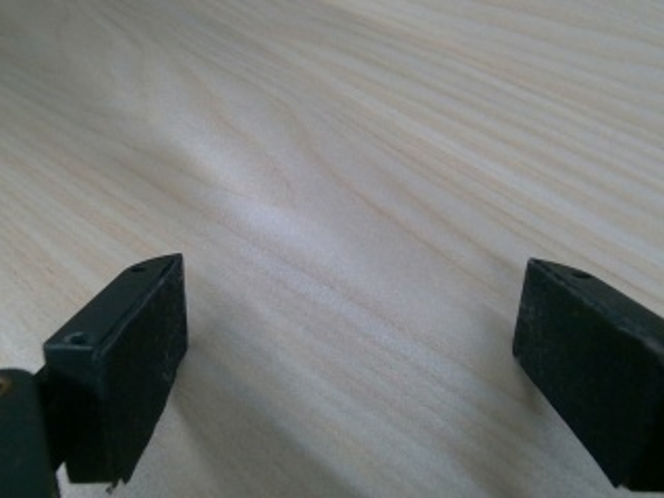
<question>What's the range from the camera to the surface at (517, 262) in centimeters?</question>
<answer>12.0 centimetres</answer>
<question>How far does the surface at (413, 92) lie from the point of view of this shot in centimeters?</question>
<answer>14.8 centimetres</answer>
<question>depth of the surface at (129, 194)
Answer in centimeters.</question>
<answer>12.3 centimetres</answer>
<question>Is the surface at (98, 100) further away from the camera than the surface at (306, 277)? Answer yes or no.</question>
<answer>Yes</answer>
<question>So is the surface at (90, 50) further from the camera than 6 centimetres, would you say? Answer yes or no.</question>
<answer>Yes</answer>
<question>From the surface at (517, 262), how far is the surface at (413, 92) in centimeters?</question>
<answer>6.5 centimetres</answer>
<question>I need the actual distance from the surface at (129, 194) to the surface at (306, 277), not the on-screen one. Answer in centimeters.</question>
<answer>5.5 centimetres</answer>
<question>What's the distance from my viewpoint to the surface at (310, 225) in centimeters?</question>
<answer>12.1 centimetres</answer>
